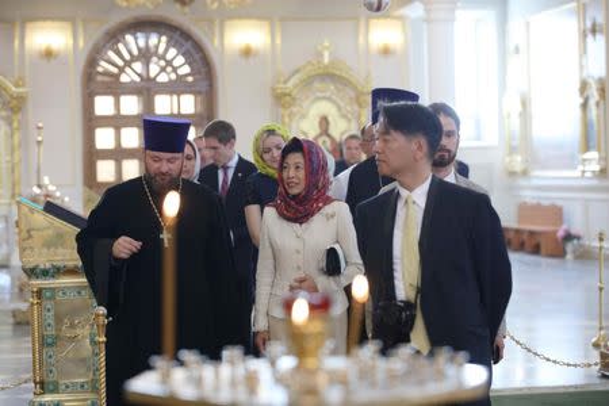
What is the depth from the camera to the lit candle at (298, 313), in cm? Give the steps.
Edge pixels: (302, 297), (298, 326)
Physical size across the view ≈ 6.5 cm
Size in the image = √((302 − 298)² + (326 − 297)²) = 29 px
Focal length ≈ 1300 px
Depth = focal length × physical size ÷ size in the image = 1300 × 6.5 ÷ 29 = 291.4 cm
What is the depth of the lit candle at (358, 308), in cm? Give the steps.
Edge pixels: (357, 274), (353, 350)
Physical size across the view ≈ 21.4 cm
Size in the image = √((357 − 353)² + (350 − 274)²) = 76 px
Depth = focal length × physical size ÷ size in the image = 1300 × 21.4 ÷ 76 = 366.1 cm
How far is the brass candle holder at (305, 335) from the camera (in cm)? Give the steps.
Edge pixels: (309, 292), (300, 367)
Physical size across the view ≈ 16.9 cm
Size in the image = √((309 − 300)² + (367 − 292)²) = 76 px
Depth = focal length × physical size ÷ size in the image = 1300 × 16.9 ÷ 76 = 289.1 cm
